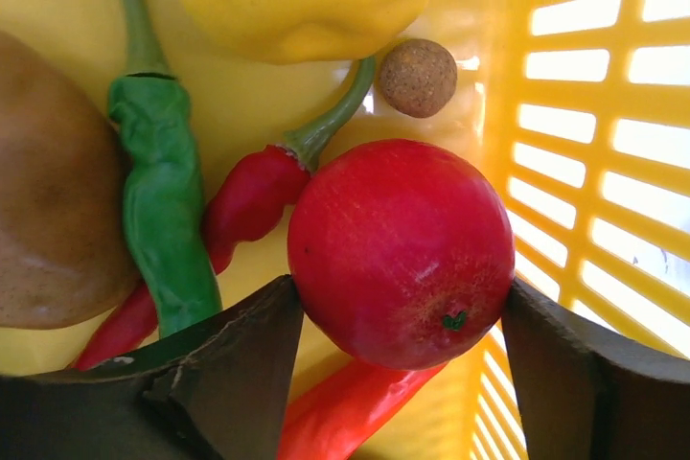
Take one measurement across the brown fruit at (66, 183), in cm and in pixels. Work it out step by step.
Actual span ≈ 7.6 cm
Endpoints: (66, 78), (66, 326)
Span in pixels = 326 − 78 = 248 px
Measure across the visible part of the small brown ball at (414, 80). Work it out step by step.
Actual span ≈ 2.7 cm
Endpoints: (390, 105), (446, 49)
Span in pixels = √((446 − 390)² + (105 − 49)²) = 79 px
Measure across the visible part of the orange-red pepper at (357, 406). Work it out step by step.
Actual span ≈ 3.5 cm
Endpoints: (329, 375), (379, 429)
Span in pixels = √((379 − 329)² + (429 − 375)²) = 74 px
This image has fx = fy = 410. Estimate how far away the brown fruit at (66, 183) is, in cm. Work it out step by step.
Depth = focal length × actual span / span in pixels = 410 × 7.6 / 248 = 12.6 cm
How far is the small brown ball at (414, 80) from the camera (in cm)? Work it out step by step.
Depth = focal length × actual span / span in pixels = 410 × 2.7 / 79 = 14.0 cm
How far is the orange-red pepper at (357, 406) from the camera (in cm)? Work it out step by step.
Depth = focal length × actual span / span in pixels = 410 × 3.5 / 74 = 19.4 cm
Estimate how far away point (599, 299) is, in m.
0.131
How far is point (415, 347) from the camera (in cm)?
11.6
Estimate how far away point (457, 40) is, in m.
0.158
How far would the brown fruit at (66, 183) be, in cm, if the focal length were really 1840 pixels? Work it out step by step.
Depth = focal length × actual span / span in pixels = 1840 × 7.6 / 248 = 56.4 cm
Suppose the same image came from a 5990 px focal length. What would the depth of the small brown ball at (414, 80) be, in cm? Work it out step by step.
Depth = focal length × actual span / span in pixels = 5990 × 2.7 / 79 = 204.7 cm
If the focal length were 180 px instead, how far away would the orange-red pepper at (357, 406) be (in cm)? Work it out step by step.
Depth = focal length × actual span / span in pixels = 180 × 3.5 / 74 = 8.5 cm
